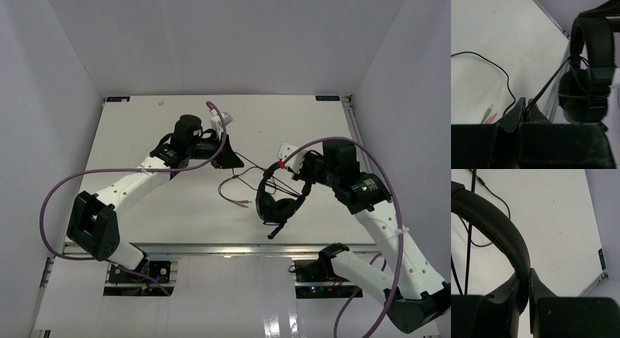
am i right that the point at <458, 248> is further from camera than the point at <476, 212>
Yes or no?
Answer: Yes.
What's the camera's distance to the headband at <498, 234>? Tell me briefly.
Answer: The camera depth at the headband at <498, 234> is 9.1 cm.
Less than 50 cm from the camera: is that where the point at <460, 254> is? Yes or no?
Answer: Yes.
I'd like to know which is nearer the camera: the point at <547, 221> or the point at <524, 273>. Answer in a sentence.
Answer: In this photo, of the point at <547, 221> and the point at <524, 273>, the one closer to the camera is the point at <524, 273>.
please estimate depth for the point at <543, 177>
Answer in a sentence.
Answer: Measured from the camera, the point at <543, 177> is 45.4 cm away.
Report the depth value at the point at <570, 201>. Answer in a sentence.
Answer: The image puts the point at <570, 201> at a depth of 52.8 cm.
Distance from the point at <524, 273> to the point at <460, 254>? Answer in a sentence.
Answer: Measured point to point, the point at <460, 254> and the point at <524, 273> are 27.6 cm apart.
